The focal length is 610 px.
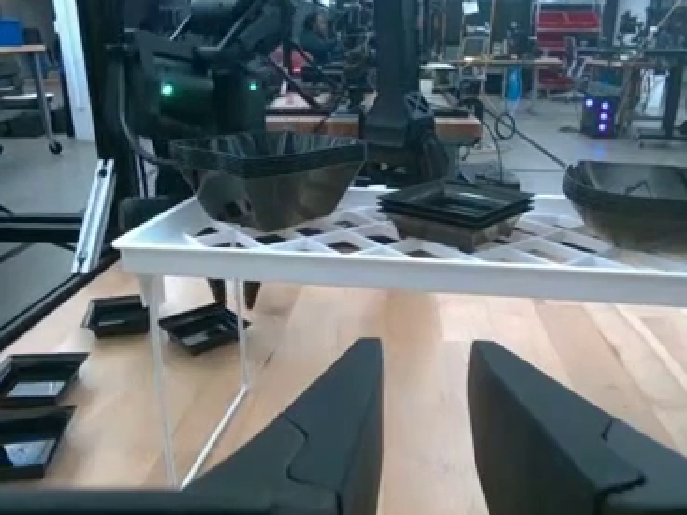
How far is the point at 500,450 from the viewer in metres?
0.085

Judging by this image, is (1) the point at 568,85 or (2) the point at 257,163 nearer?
(2) the point at 257,163

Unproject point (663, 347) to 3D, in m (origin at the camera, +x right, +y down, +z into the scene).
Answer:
(0.273, 0.076, 0.501)

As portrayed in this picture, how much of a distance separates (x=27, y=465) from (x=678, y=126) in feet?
14.297

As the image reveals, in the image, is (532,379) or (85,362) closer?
(532,379)

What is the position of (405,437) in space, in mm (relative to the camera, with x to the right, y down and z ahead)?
(41, 118, 394)

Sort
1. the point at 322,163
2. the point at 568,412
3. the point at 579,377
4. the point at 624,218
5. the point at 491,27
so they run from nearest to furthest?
the point at 568,412 < the point at 624,218 < the point at 322,163 < the point at 579,377 < the point at 491,27

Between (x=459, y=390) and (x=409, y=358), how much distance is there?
60mm

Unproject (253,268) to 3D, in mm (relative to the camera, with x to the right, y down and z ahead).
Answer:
(-42, 5, 289)

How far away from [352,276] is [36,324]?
40.3cm

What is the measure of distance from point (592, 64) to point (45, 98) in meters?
3.362

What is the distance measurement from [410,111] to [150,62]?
0.306m

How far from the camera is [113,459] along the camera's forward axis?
0.375 m

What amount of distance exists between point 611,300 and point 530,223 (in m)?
0.089

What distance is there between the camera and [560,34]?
3.838 meters

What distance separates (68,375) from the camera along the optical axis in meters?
0.453

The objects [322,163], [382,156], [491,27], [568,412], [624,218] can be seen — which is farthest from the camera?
[491,27]

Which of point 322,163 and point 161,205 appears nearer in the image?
point 322,163

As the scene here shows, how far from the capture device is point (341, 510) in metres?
0.060

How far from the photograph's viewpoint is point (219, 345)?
20.36 inches

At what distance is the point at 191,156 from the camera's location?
0.341 metres

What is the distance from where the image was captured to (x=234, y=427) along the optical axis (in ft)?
1.332

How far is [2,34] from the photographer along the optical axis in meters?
3.579
